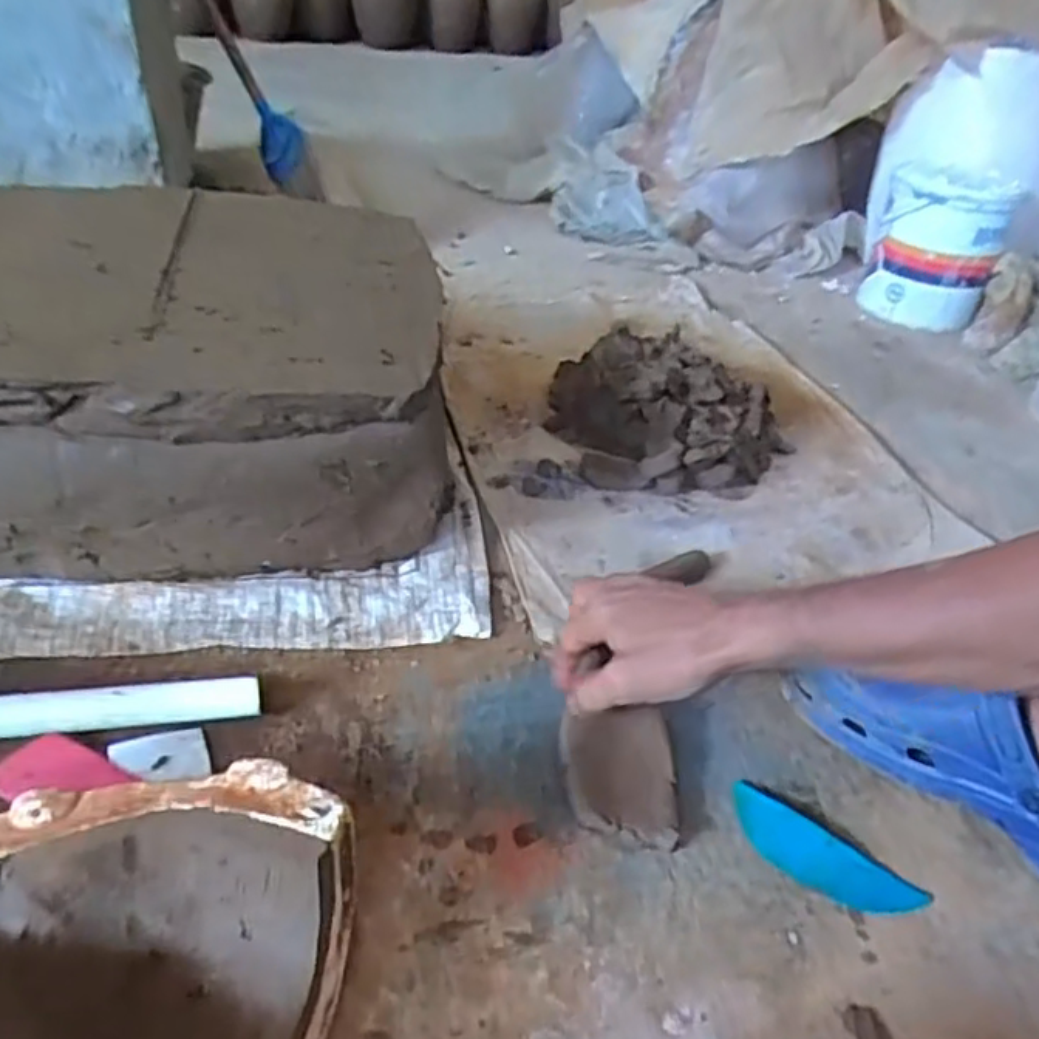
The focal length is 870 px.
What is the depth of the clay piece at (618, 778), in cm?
54.2
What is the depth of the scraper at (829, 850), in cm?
52.0
